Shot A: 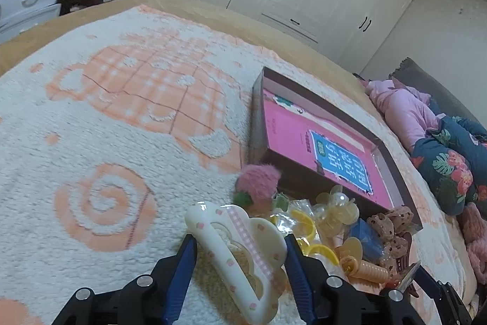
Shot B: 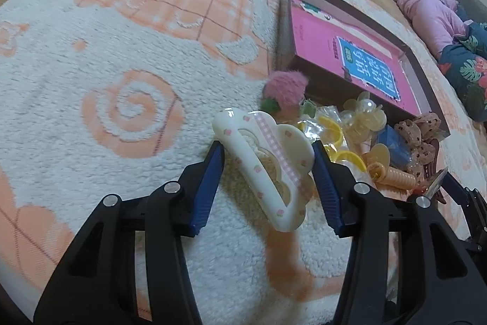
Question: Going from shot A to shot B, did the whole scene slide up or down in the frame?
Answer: up

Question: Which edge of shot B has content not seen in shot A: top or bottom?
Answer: bottom

